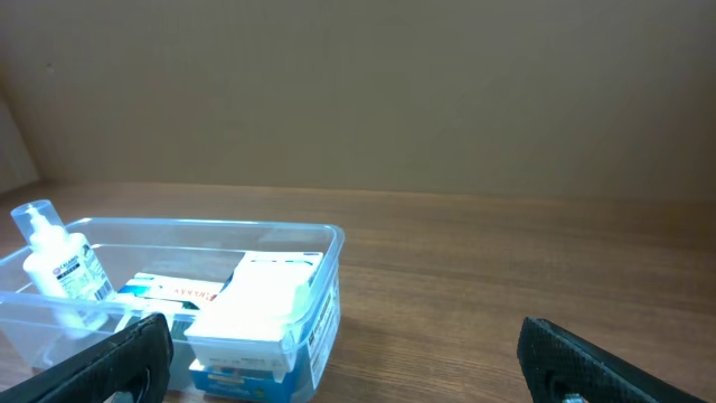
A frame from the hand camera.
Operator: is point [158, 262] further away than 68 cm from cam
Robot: no
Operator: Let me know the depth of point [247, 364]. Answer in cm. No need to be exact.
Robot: Estimated at 25 cm.
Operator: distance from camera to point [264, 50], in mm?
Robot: The depth is 588 mm.
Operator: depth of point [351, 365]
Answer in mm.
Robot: Looks like 315 mm.
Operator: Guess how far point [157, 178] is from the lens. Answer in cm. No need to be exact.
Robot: Somewhere near 79 cm.
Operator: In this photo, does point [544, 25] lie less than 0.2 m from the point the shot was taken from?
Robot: no
